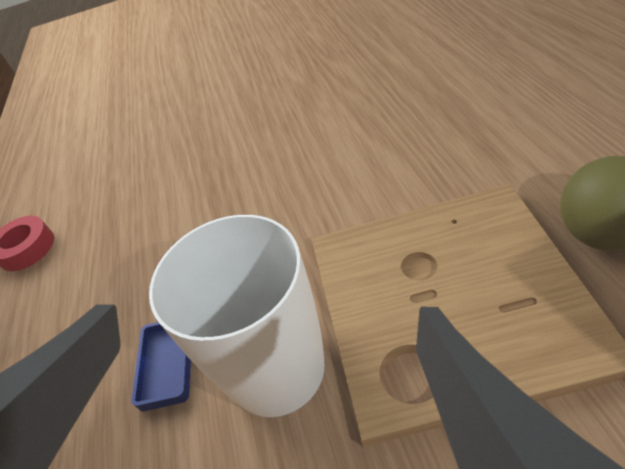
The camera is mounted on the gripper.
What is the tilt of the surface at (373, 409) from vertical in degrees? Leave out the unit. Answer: 90
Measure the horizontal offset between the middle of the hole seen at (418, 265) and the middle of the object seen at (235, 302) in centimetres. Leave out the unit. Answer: 12.8
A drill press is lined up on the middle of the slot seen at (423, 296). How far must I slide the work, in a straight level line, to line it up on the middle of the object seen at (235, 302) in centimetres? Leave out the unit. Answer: 11.5
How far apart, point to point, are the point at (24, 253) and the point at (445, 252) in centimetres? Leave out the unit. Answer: 38.5
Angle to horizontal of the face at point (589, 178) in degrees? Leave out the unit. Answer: 38
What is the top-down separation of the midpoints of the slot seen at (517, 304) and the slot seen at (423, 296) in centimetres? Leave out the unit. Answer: 6.2
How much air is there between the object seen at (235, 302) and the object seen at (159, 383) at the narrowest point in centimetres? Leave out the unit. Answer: 2.8
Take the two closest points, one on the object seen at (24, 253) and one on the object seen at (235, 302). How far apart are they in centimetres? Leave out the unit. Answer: 24.3
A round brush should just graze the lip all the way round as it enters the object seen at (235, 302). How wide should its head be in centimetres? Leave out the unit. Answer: 8.0
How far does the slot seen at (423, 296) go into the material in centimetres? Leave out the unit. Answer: 0.3
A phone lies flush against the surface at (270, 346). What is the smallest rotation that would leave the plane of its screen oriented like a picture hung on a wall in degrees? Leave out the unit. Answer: 1
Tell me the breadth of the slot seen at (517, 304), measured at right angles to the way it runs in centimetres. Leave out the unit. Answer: 0.6
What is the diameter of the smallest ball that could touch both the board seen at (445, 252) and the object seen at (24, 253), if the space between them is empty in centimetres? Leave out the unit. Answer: 27.0
